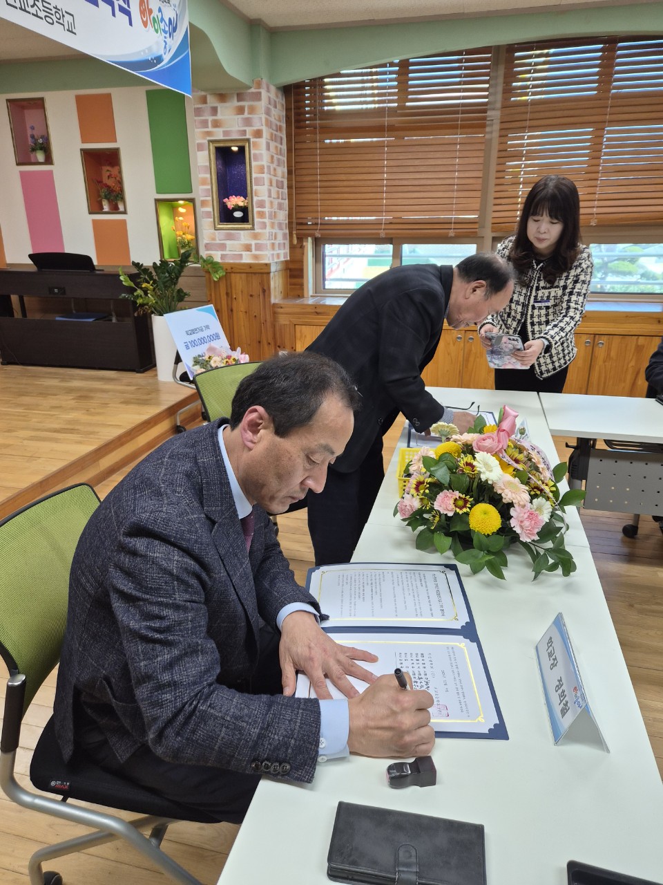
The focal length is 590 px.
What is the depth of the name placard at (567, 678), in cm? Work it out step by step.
Endpoints: (559, 613), (607, 752)
True size ≈ 22.3 cm
Size in pixels = √((607 − 559)² + (752 − 613)²) = 147 px
Distance = focal length × true size ÷ size in pixels = 590 × 22.3 ÷ 147 = 89.5 cm
